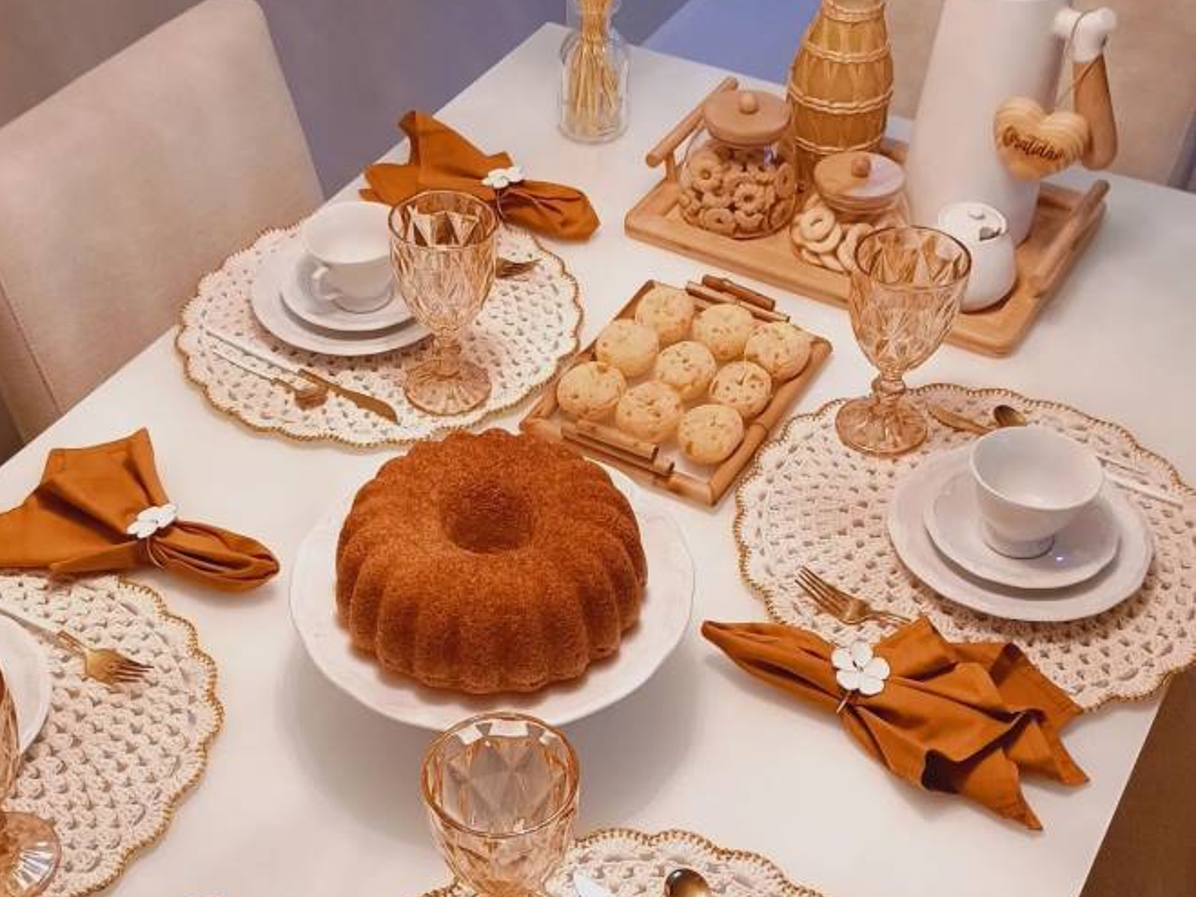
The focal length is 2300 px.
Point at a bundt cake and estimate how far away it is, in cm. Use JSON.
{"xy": [489, 565], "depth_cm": 156.8}
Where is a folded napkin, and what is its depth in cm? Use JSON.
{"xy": [928, 707], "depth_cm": 158.5}
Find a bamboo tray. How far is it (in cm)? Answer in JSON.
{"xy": [821, 284], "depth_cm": 198.6}
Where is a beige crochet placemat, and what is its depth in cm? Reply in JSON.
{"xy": [492, 340], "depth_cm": 194.1}
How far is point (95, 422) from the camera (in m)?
1.886
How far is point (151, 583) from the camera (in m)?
1.741
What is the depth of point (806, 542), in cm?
174.1
